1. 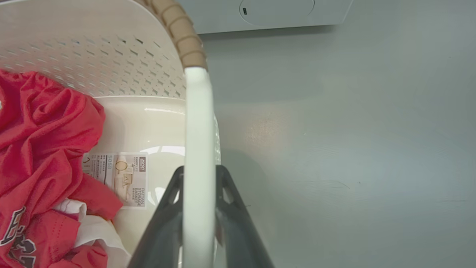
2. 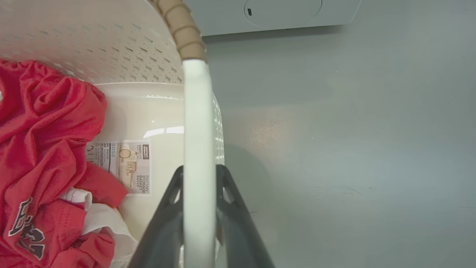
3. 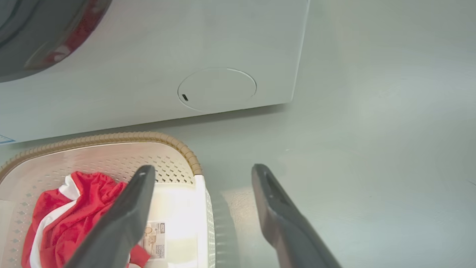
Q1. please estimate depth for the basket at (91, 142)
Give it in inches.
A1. 11.0 in

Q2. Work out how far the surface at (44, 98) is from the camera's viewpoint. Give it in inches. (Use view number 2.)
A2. 6.9 in

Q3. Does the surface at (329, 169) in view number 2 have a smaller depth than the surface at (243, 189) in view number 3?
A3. Yes

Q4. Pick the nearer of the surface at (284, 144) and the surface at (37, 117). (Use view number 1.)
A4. The surface at (37, 117)

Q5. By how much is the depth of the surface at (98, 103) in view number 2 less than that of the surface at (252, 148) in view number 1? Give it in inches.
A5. 3.5 in

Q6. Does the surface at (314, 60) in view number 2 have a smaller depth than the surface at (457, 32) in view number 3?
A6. Yes

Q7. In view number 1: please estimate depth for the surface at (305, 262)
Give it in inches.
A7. 9.8 in

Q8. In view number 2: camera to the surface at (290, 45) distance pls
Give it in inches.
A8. 12.8 in

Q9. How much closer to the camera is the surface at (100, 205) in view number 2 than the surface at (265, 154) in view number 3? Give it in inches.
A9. 8.2 in

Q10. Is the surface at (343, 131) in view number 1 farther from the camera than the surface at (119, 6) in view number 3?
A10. Yes

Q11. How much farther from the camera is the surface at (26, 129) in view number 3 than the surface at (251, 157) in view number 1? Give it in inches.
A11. 4.6 in

